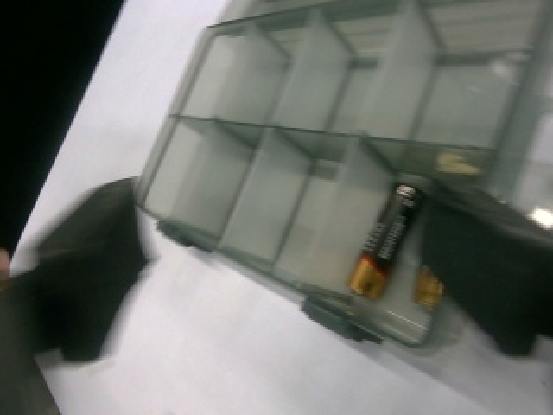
<question>Check: point x=266, y=196 nearer than 40 cm to camera?
Options: Yes | No</question>
<answer>Yes</answer>
<question>How far does point x=127, y=331 sit from point x=87, y=372?
Options: 3.0 cm | 5.8 cm</question>
<answer>5.8 cm</answer>
<question>How far apart are point x=266, y=196 and point x=78, y=239 in real space, point to point?
Options: 8.1 cm | 19.8 cm | 5.2 cm | 12.6 cm</question>
<answer>12.6 cm</answer>
